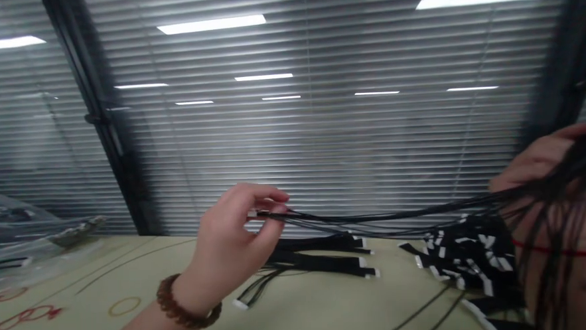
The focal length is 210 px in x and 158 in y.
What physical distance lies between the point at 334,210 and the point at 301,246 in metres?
0.232

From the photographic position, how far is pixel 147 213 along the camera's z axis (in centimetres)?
63.1

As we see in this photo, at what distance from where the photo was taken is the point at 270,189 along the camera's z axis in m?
0.178

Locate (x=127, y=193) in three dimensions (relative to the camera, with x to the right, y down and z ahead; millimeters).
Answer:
(-481, 115, 620)

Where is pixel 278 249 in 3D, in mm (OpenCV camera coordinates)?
(-34, 273, 475)

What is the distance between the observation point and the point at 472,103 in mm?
505

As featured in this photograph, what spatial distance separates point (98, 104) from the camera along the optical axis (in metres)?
0.576

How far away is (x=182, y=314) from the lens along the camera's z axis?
5.38 inches

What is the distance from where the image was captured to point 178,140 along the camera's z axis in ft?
2.058

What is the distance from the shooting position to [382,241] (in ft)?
1.643

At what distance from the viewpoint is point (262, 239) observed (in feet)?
0.549

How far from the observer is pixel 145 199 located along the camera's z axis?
63.3 centimetres

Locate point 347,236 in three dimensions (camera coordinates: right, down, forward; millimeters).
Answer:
(144, 255, 521)
